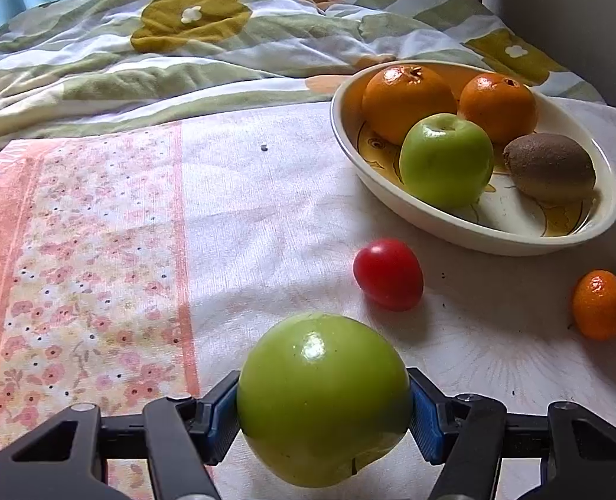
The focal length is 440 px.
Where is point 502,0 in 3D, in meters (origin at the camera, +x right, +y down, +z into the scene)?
(0.624, -0.831, 1.175)

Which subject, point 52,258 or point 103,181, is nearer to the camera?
point 52,258

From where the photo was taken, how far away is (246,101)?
0.645 m

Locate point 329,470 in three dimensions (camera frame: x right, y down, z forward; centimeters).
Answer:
(0.6, 6.2, 11.2)

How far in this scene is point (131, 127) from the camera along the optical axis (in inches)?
25.49

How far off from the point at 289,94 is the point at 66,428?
0.636m

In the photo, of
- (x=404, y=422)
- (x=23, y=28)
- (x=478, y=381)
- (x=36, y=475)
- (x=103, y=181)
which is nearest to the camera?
(x=36, y=475)

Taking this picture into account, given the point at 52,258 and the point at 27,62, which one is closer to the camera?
the point at 52,258

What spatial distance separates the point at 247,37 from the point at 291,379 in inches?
31.28

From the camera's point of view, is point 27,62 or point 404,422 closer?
point 404,422

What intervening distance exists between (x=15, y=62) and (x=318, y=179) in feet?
3.010

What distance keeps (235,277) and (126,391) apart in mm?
80

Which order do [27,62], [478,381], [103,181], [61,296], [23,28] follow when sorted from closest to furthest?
[478,381]
[61,296]
[103,181]
[27,62]
[23,28]

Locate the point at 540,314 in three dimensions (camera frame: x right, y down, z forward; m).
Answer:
(0.125, 0.034, 0.213)

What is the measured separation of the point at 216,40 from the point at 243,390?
0.807 m

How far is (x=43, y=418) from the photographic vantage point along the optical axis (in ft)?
0.550

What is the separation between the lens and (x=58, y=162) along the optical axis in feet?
0.937

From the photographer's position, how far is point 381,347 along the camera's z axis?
0.403 feet

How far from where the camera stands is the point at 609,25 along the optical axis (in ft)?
2.646

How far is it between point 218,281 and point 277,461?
0.402 feet

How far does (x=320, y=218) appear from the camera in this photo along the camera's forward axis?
0.254m

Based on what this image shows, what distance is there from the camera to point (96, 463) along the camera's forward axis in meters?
0.073

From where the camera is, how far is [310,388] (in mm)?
111
